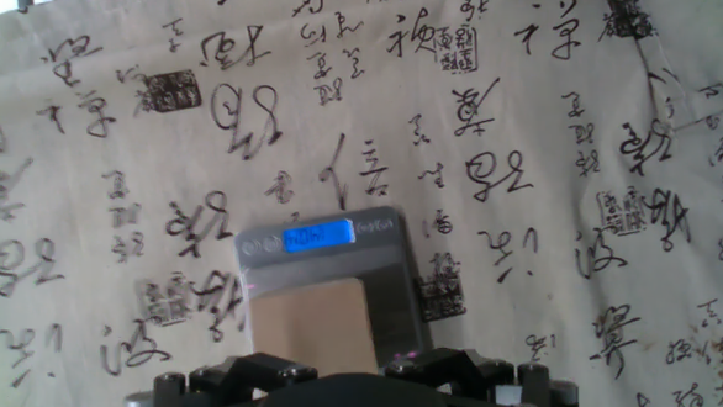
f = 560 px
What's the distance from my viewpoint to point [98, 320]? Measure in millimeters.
about 328mm
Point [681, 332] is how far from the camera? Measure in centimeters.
about 36.0cm
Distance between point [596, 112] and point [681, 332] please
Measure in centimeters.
about 15.1cm
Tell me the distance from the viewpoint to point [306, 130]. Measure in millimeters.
about 351mm
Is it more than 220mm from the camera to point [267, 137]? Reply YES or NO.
YES
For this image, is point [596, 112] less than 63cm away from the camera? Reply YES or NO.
YES
